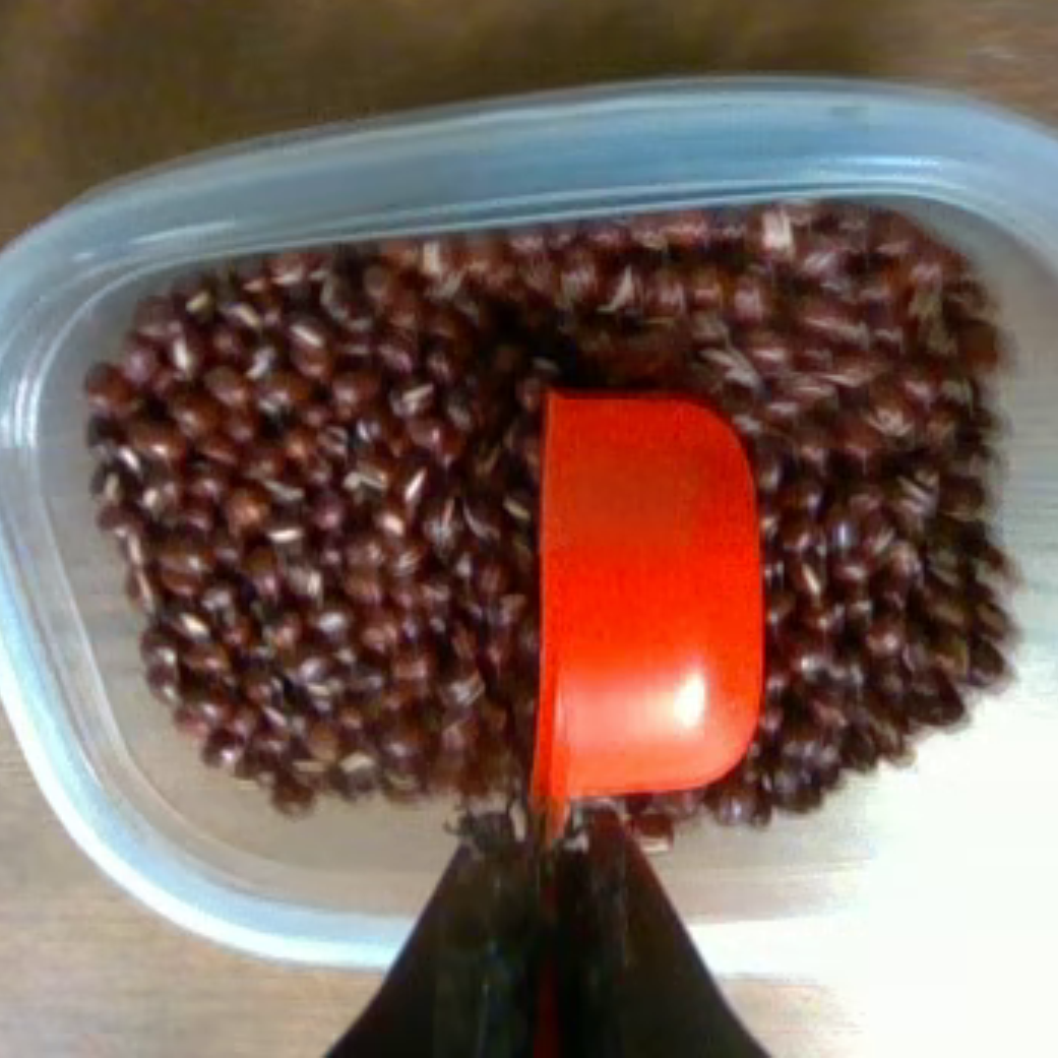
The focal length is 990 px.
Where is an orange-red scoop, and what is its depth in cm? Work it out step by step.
Position in the image: (654, 620)
Endpoints: (646, 790), (655, 400)
Span in pixels = √((655 − 646)² + (790 − 400)²) = 390 px
Actual span ≈ 5.1 cm
Distance from the camera = focal length × actual span / span in pixels = 990 × 5.1 / 390 = 12.9 cm
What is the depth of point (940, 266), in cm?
13.2
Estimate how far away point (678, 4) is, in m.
0.166
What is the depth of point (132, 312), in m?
0.136
